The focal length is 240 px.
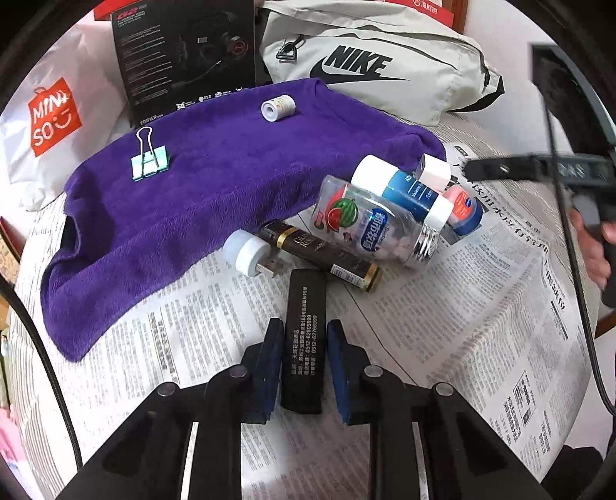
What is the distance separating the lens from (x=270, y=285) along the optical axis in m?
0.141

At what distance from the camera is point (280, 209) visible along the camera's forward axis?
0.511ft

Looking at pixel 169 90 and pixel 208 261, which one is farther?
pixel 169 90

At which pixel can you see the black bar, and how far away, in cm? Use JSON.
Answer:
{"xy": [303, 338], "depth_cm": 11.1}

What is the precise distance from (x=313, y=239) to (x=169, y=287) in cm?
9.9

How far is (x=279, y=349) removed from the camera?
102 mm

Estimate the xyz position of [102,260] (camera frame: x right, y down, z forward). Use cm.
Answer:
(-12.0, -0.4, 10.2)

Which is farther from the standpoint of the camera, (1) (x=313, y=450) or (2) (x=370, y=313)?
(2) (x=370, y=313)

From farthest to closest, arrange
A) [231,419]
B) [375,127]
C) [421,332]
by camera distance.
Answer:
[375,127] > [421,332] > [231,419]

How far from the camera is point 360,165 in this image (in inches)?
6.19

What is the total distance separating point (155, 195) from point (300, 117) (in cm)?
19.7

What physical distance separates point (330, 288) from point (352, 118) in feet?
0.703

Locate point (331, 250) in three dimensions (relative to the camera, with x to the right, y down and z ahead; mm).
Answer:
(16, -9, 140)

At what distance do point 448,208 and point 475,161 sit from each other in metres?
0.053

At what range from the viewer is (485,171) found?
0.130 m

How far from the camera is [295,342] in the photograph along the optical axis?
0.110m

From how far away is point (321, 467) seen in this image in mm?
83

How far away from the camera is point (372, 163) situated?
0.155 metres

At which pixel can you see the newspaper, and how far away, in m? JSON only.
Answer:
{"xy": [442, 327], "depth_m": 0.125}
